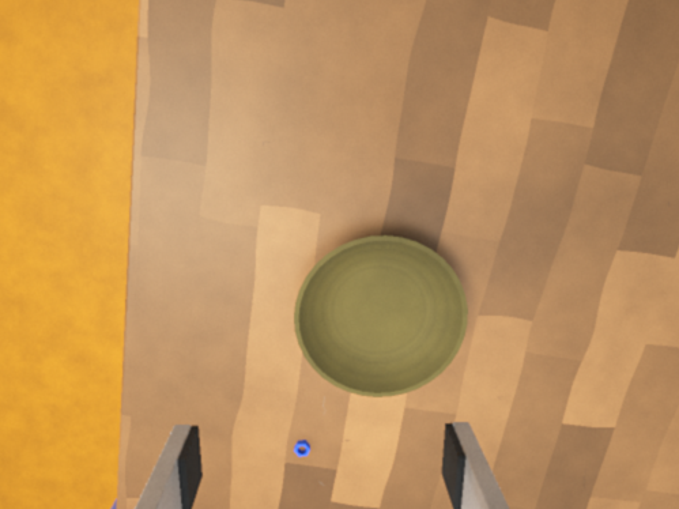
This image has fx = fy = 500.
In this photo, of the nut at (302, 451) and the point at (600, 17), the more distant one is the nut at (302, 451).
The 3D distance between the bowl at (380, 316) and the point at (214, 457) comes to 6.3 in.
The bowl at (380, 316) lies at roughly 12.8 in from the camera.
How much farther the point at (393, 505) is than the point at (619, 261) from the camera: 2.0 in.
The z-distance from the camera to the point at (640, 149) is 11.8 in.
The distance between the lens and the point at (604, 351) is 13.3 in.
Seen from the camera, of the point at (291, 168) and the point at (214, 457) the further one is the point at (214, 457).
